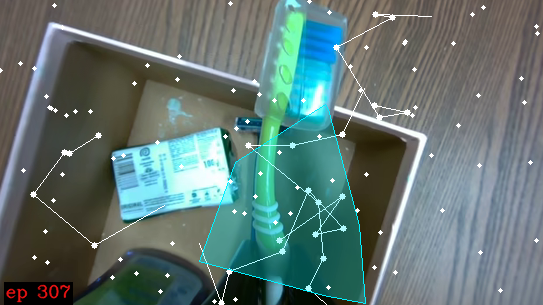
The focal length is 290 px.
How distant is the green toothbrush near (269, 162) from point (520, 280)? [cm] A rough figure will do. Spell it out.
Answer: twenty-eight centimetres
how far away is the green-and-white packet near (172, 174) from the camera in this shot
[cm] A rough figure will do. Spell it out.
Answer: twenty-one centimetres
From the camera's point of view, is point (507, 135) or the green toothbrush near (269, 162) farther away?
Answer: point (507, 135)
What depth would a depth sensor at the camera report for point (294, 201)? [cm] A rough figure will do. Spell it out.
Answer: twenty-three centimetres
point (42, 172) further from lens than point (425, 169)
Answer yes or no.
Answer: no
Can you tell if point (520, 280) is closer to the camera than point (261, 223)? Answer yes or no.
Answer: no
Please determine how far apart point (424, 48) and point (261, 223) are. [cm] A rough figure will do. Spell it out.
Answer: twenty-two centimetres
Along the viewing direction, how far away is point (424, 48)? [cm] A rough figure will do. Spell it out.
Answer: twenty-three centimetres
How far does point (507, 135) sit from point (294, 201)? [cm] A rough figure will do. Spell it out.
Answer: eighteen centimetres
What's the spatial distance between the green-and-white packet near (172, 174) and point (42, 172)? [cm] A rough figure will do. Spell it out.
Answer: eight centimetres
